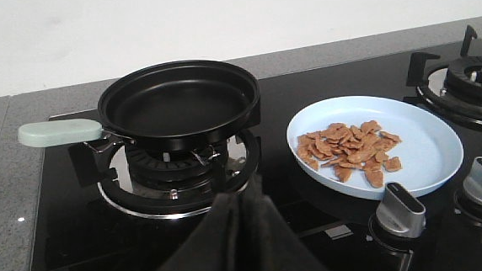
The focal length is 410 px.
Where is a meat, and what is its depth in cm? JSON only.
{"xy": [349, 149], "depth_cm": 45.4}
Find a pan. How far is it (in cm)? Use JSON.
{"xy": [180, 102], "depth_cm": 46.8}
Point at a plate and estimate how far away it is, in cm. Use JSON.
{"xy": [431, 146], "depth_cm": 46.6}
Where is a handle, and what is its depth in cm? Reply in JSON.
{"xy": [59, 132], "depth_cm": 32.9}
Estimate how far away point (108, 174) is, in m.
0.426
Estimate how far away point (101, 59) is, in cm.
65.1
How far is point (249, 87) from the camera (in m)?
0.444
